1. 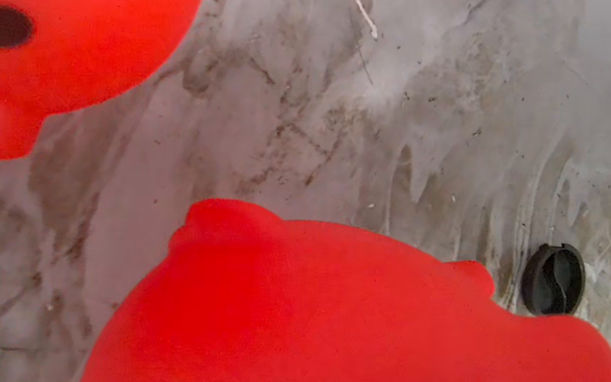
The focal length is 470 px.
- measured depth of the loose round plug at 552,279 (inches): 8.6
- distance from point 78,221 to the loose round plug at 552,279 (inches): 7.8
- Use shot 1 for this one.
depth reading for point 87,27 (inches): 2.7
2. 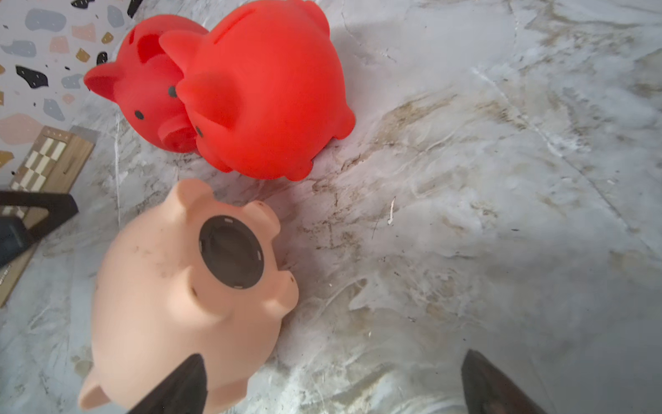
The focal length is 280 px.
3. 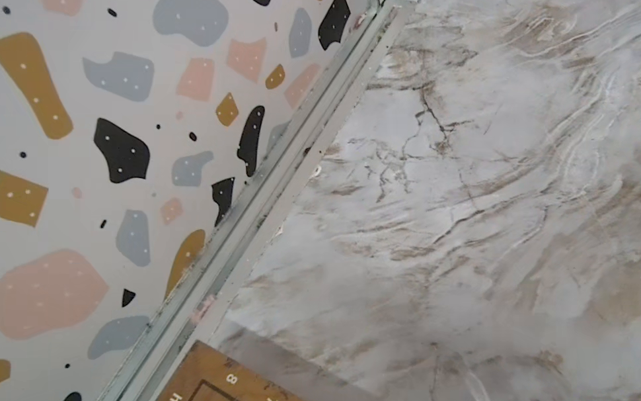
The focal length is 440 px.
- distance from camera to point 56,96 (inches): 11.0
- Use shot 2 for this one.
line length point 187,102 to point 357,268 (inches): 5.4
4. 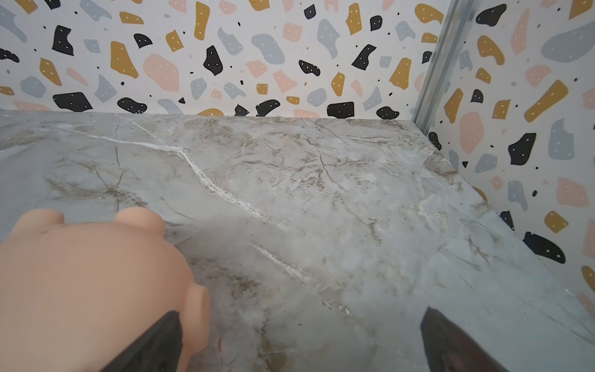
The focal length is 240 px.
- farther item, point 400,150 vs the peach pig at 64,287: point 400,150
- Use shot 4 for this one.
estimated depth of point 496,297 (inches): 8.4
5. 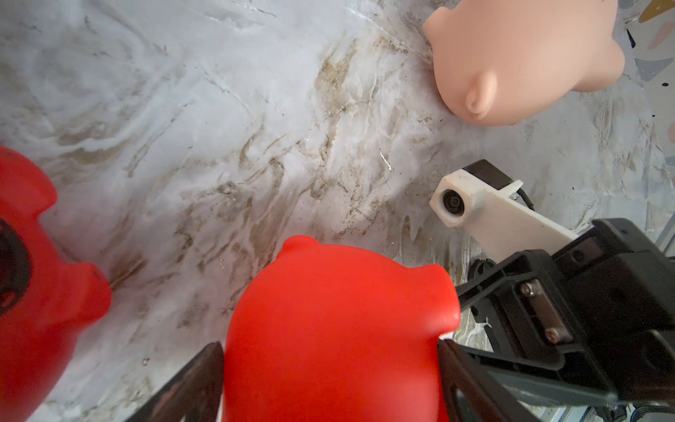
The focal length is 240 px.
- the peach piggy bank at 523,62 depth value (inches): 5.9
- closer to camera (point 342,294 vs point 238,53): point 342,294
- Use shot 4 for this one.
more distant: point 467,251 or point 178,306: point 467,251
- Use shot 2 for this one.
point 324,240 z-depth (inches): 8.3
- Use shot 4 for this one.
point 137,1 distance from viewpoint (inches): 14.8
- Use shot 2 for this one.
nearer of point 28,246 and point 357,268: point 28,246
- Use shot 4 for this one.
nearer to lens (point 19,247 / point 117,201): point 19,247
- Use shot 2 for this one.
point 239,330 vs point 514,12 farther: point 514,12
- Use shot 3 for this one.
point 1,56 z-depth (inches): 10.1
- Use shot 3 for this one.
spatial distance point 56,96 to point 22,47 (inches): 1.0
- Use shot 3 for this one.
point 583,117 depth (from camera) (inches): 11.5
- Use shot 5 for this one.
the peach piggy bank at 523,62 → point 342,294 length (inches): 6.9
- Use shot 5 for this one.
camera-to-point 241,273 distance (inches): 6.1
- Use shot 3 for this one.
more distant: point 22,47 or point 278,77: point 278,77
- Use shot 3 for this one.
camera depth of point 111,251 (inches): 12.6
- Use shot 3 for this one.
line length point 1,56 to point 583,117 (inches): 13.2
